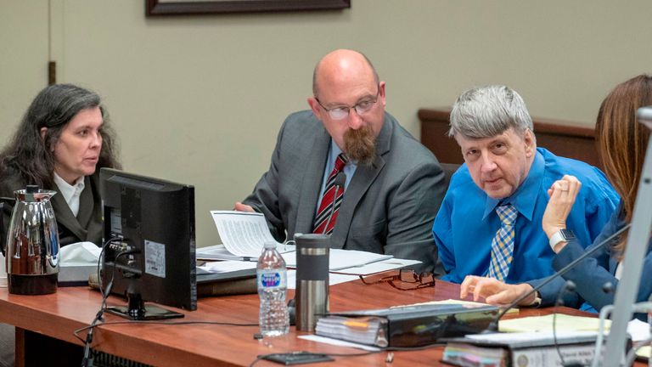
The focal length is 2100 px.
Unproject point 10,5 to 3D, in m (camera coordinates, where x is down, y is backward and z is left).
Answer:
(-0.77, -9.11, 1.37)

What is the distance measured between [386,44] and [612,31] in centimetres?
125

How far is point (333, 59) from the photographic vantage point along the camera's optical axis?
7770 millimetres

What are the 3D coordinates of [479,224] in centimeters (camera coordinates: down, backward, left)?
(13, -653, -48)

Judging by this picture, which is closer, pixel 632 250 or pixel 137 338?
pixel 632 250

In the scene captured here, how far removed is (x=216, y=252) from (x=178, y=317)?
157 centimetres

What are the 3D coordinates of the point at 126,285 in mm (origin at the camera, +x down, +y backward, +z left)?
(267, -5520, 523)

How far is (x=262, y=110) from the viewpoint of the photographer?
34.8 ft

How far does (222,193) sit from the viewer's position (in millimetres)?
10523

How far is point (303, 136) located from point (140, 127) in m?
1.96

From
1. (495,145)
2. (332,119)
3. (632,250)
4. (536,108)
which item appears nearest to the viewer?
(632,250)

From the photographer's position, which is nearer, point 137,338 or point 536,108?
point 137,338

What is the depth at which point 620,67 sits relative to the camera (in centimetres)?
1055

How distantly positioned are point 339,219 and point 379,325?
2.82m

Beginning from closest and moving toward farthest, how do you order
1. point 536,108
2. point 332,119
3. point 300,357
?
point 300,357, point 332,119, point 536,108

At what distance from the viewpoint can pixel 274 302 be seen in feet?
16.1

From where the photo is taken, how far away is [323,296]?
493cm

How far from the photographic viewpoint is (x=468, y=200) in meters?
6.63

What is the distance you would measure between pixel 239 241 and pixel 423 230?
0.71 metres

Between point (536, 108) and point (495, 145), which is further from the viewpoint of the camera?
point (536, 108)

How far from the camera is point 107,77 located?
9.66 meters

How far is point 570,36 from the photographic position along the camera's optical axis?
1080cm

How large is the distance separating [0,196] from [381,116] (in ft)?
4.67
